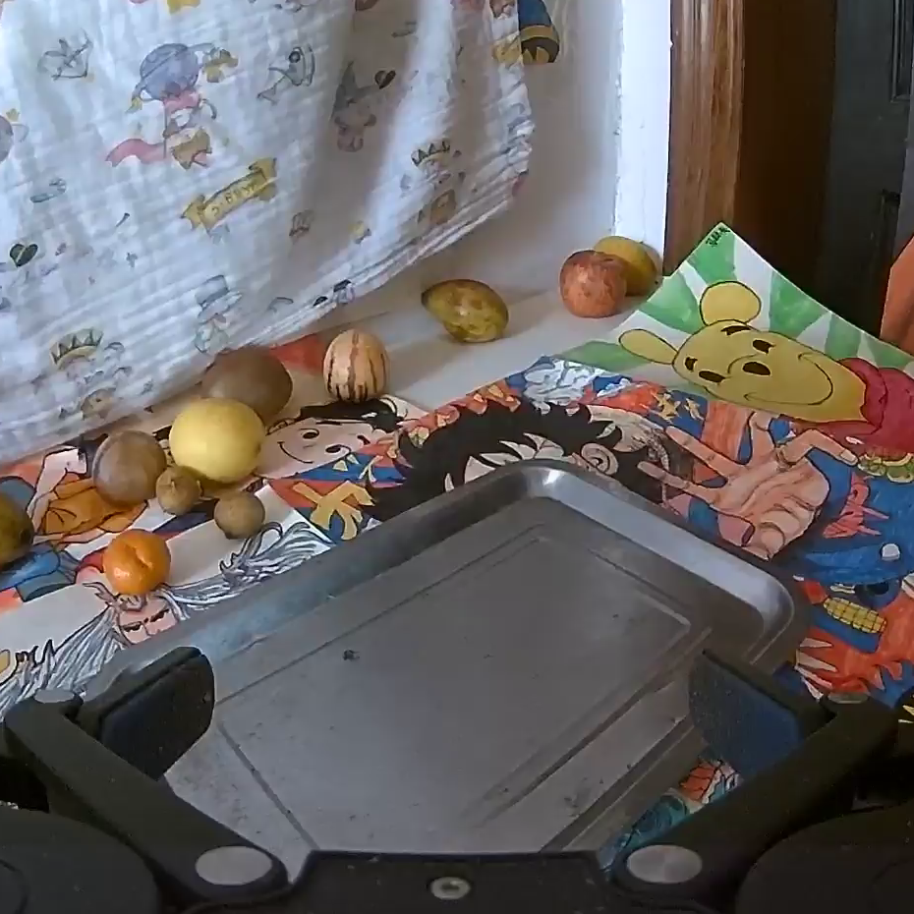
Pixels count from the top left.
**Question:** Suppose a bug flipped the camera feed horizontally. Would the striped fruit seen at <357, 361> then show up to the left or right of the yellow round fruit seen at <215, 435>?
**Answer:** left

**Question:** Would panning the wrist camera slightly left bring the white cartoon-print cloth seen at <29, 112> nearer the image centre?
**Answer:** yes

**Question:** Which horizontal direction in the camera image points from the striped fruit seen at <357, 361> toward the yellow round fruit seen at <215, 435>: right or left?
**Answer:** left

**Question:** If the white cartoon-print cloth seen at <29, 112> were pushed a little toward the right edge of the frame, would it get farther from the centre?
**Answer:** no

